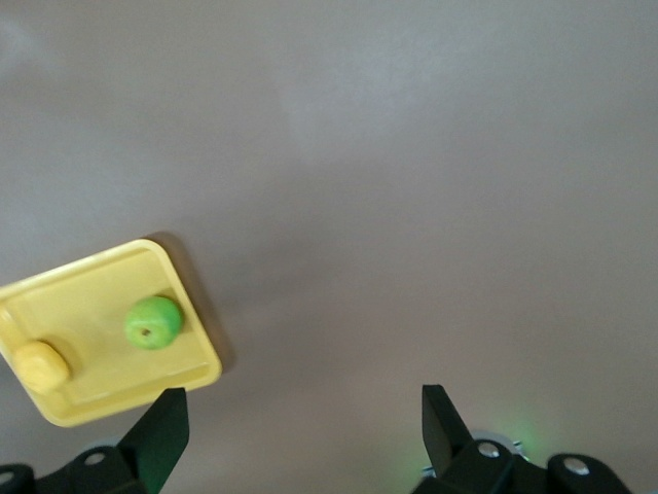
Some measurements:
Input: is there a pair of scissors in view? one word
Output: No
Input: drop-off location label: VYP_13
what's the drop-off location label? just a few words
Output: VYP_13
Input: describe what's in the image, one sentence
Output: A yellow tray holding a green apple and a rounded yellow object sits on a plain grey surface, with two black gripper fingers at the bottom edge.
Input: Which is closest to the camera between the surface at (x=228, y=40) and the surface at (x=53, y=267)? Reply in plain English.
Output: That would be the surface at (x=228, y=40).
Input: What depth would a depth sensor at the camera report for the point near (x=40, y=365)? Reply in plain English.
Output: Around 64.6 cm.
